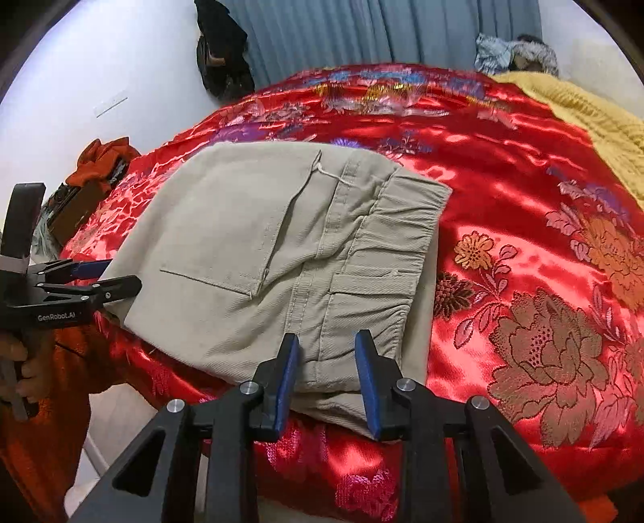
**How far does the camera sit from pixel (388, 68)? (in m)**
0.876 metres

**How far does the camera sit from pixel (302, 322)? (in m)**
0.122 metres

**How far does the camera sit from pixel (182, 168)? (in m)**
0.218 metres

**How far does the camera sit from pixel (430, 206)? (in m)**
0.133 metres

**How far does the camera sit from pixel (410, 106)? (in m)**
0.383 metres

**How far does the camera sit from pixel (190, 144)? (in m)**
0.456 metres

